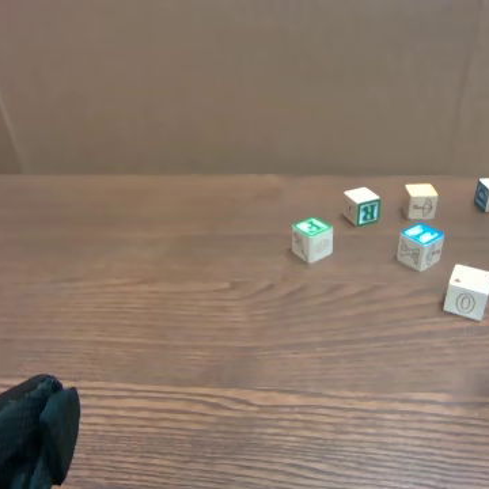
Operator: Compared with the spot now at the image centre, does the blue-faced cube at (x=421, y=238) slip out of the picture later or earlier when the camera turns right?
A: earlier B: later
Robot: B
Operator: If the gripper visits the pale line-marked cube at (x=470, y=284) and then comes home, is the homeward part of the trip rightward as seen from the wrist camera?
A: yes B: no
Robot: B
